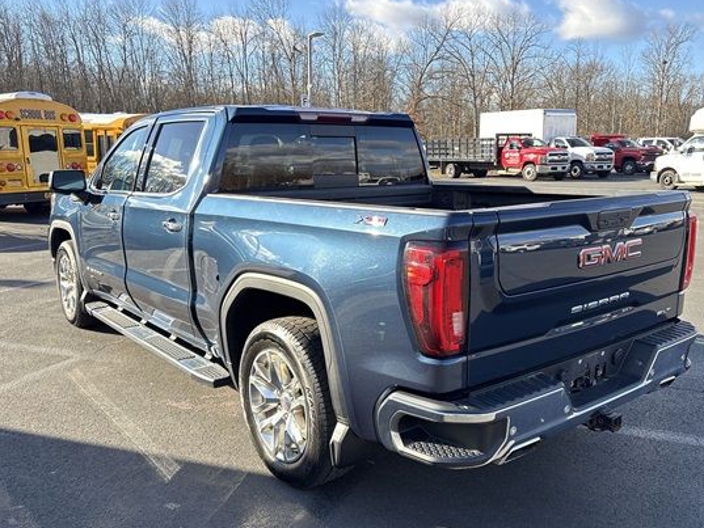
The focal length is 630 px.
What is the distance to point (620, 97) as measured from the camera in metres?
64.3

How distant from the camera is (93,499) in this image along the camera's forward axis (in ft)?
10.6

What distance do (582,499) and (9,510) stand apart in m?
2.87

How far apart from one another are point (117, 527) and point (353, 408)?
4.17 feet

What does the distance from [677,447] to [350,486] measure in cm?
197

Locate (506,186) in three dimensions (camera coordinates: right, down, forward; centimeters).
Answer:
(116, -58, 468)

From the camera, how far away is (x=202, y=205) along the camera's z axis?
3817 mm

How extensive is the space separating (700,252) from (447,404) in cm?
965

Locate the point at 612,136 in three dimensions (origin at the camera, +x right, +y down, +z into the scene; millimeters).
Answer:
(16943, -8257, 40197)

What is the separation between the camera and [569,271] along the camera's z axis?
2.79 metres

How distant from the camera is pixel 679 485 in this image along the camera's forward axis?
127 inches

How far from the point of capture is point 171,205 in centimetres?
411

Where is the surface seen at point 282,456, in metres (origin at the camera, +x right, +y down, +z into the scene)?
(-0.37, 1.02, 3.32)

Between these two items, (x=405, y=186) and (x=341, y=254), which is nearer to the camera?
(x=341, y=254)

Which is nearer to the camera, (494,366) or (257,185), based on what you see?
(494,366)

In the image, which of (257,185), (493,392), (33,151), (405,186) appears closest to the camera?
(493,392)

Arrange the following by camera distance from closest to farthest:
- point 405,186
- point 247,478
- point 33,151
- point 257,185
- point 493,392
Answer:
point 493,392
point 247,478
point 257,185
point 405,186
point 33,151

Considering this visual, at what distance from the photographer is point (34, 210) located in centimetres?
1740

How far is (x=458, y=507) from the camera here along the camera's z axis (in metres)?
3.09

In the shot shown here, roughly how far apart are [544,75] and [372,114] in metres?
57.0

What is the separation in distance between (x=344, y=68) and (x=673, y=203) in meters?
49.6

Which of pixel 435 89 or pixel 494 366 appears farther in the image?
pixel 435 89

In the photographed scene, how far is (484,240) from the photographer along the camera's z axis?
8.13ft
